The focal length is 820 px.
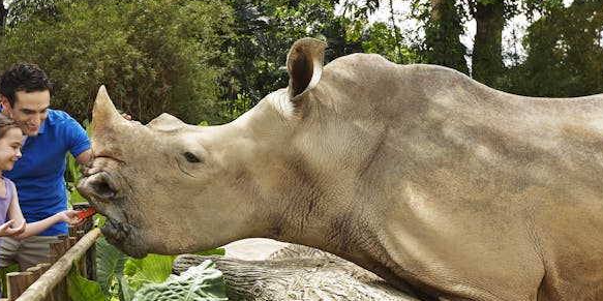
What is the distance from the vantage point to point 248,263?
4.15 m

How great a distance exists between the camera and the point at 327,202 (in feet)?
8.96

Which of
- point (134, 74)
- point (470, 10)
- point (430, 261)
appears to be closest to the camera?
point (430, 261)

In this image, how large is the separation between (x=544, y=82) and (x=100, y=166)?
49.1 ft

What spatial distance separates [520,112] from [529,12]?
14.9 meters

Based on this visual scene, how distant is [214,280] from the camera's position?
3783 mm

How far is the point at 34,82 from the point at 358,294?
1.70 meters

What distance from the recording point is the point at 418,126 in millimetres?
2773

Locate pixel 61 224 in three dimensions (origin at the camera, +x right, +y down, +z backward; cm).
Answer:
(-118, 37, -397)

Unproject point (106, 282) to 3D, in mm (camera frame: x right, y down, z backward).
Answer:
(-1070, 726, -4451)

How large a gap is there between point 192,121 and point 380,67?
39.6 ft

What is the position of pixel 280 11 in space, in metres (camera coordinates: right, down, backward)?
(-0.49, -3.25, -19.25)

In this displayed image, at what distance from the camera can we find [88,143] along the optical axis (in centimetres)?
399

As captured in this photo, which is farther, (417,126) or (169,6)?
(169,6)

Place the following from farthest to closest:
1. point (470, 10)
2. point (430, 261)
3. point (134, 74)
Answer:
1. point (470, 10)
2. point (134, 74)
3. point (430, 261)

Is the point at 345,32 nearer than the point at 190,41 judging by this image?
No

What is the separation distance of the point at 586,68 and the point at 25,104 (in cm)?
1496

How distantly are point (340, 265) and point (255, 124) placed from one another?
1015 mm

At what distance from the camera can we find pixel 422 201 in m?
2.64

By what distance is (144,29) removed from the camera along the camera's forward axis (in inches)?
577

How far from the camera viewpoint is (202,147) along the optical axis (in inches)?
103

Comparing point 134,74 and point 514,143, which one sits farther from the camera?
point 134,74

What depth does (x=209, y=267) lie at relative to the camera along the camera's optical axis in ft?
12.8
